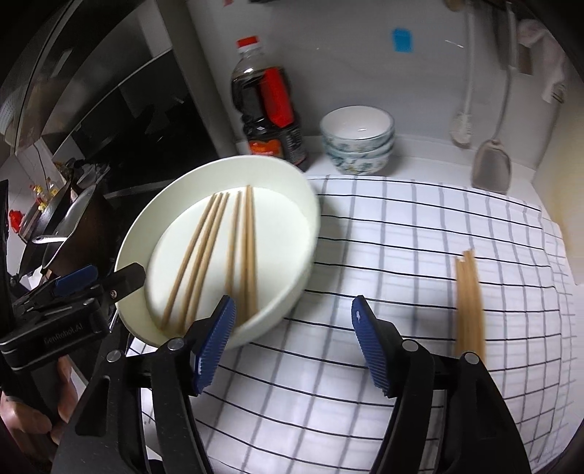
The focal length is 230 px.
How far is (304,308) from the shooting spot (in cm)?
25.2

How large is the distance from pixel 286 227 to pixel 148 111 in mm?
379

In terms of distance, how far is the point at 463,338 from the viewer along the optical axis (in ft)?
0.607

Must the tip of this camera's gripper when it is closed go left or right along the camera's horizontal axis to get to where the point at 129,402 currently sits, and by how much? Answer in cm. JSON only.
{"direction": "left", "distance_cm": 5.4}

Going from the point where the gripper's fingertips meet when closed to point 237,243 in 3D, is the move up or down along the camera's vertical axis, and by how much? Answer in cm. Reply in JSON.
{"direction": "up", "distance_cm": 4.4}

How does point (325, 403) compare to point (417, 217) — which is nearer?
point (325, 403)

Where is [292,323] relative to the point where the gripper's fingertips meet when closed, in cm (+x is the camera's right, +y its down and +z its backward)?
(-0.2, 4.8, -11.5)

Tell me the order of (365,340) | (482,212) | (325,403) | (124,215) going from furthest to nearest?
1. (124,215)
2. (482,212)
3. (325,403)
4. (365,340)

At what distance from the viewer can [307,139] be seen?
41.1 cm

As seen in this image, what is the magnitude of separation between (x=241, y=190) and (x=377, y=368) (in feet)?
1.108

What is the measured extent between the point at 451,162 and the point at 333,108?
0.261 meters

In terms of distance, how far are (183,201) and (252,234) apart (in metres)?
0.160

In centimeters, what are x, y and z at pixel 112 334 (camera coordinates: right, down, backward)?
(-30.8, 14.5, -27.0)

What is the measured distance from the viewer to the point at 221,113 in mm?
383

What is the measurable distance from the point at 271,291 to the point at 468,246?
27.8 centimetres

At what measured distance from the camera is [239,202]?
1.121ft

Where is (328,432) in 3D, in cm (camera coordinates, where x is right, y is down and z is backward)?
(3.5, 18.4, -16.6)

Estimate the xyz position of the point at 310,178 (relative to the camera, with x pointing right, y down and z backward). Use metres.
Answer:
(0.029, -0.120, -0.370)

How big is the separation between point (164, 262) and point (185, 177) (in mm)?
143

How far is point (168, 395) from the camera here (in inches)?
1.93

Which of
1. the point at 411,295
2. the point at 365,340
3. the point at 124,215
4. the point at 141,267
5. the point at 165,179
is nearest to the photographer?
the point at 365,340

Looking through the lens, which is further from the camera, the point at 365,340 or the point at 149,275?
the point at 149,275

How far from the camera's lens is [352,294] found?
0.823ft

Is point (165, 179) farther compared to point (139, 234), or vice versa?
point (165, 179)

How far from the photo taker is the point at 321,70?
0.966ft

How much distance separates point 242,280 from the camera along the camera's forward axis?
26.0cm

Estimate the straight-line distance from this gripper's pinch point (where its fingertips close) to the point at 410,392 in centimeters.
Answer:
8.6
